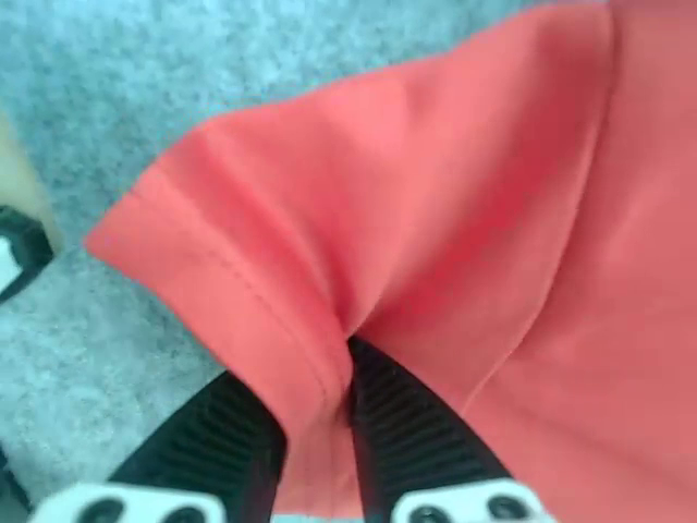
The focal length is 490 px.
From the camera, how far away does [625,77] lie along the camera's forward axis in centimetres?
7.9

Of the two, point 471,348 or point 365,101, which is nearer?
point 365,101

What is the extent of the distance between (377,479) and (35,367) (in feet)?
0.378

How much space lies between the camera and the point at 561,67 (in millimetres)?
78

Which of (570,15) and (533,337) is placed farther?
(533,337)

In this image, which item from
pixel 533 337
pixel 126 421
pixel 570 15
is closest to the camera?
pixel 570 15

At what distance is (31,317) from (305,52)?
0.342 ft

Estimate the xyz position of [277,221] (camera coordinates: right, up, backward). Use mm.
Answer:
(-16, 8, -98)

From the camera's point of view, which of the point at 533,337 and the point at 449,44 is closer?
the point at 449,44

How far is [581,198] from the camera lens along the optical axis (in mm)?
93

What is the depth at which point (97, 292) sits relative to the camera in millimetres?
123

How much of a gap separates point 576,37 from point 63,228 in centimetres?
10.9

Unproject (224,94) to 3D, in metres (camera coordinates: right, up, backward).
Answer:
(-0.024, 0.030, -0.089)

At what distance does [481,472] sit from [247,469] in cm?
4.0

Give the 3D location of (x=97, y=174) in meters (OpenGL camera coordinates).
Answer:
(-0.054, 0.018, -0.102)

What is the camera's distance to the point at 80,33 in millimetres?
84

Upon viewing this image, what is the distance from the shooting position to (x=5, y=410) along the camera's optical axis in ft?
0.520

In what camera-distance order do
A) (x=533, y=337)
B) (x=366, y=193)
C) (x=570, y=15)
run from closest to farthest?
1. (x=570, y=15)
2. (x=366, y=193)
3. (x=533, y=337)

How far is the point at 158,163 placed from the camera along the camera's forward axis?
0.309ft

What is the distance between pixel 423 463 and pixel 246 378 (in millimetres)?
41

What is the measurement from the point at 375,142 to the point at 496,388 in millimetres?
75

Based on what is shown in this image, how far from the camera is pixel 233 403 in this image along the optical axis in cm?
10.1

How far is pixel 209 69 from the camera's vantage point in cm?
8.7
